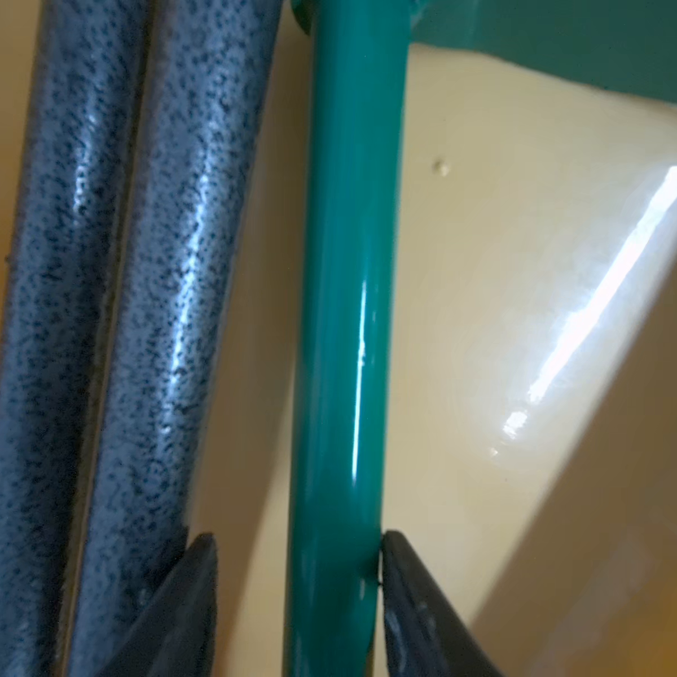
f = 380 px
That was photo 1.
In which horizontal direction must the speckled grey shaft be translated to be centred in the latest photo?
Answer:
Right
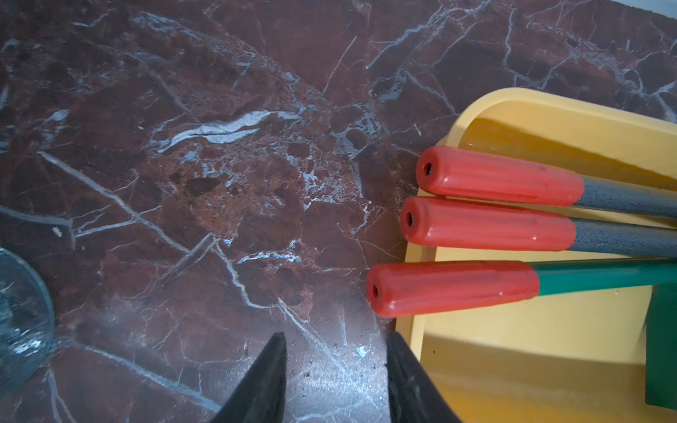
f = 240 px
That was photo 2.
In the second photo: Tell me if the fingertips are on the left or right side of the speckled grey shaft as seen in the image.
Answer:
Left
